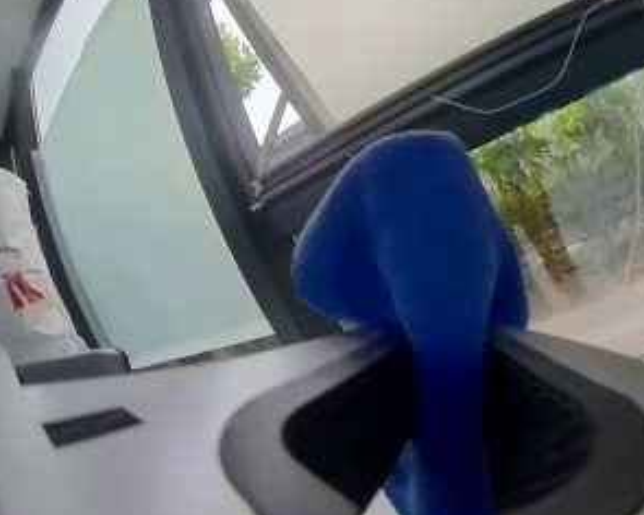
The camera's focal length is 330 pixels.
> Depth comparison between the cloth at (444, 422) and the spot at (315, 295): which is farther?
the spot at (315, 295)
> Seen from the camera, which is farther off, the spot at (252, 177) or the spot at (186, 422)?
the spot at (252, 177)
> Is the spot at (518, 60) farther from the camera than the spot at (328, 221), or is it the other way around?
the spot at (518, 60)
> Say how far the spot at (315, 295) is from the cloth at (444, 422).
6.2 centimeters
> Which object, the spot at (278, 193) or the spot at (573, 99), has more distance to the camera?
the spot at (278, 193)
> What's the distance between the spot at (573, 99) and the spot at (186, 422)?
52.1 centimeters
